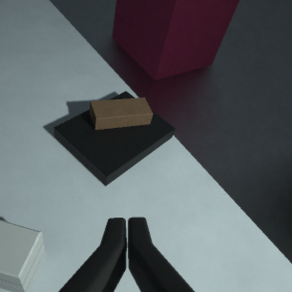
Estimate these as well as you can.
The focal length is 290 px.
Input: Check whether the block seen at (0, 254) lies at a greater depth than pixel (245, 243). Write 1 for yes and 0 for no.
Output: 0
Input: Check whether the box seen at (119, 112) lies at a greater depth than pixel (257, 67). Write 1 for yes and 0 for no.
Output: 0
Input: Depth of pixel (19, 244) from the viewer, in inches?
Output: About 9.0 in
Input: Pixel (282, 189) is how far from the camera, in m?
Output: About 1.414 m
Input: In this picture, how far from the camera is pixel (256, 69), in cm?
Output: About 215.4 cm
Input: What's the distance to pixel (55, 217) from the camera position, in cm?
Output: About 30.6 cm
